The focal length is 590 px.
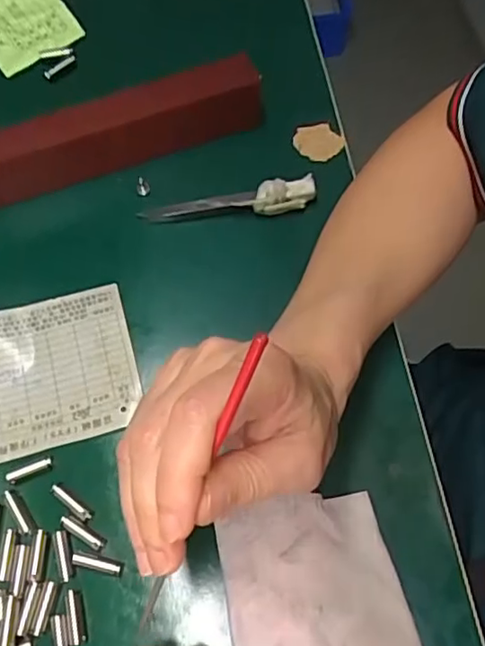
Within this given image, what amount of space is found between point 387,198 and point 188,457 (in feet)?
0.69

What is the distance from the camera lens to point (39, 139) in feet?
1.17

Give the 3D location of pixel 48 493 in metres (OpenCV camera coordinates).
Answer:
(-0.101, 0.089, 0.299)

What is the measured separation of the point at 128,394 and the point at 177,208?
0.395 feet

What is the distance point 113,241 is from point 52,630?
0.23m

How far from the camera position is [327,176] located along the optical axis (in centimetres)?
38.5

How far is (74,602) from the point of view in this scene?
275 mm

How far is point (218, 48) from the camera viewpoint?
0.59m

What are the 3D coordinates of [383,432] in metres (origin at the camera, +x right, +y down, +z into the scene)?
(0.074, 0.058, 0.313)

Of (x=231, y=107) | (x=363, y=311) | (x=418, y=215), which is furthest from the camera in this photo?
(x=231, y=107)

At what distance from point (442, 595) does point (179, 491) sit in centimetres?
17.1

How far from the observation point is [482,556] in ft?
1.23

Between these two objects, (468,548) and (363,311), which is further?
(468,548)

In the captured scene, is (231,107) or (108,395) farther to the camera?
(231,107)

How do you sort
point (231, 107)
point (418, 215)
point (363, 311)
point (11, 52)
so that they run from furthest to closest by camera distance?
point (11, 52) > point (231, 107) > point (418, 215) > point (363, 311)

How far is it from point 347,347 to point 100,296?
155mm

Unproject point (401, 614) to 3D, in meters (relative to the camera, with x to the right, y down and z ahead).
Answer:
(0.074, 0.136, 0.273)

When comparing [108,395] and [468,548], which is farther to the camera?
[468,548]

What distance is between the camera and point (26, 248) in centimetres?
38.4

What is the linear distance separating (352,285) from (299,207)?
0.10 meters

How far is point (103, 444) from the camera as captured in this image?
0.31 m

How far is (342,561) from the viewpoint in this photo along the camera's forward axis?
28.4 cm

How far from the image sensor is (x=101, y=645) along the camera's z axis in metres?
0.27
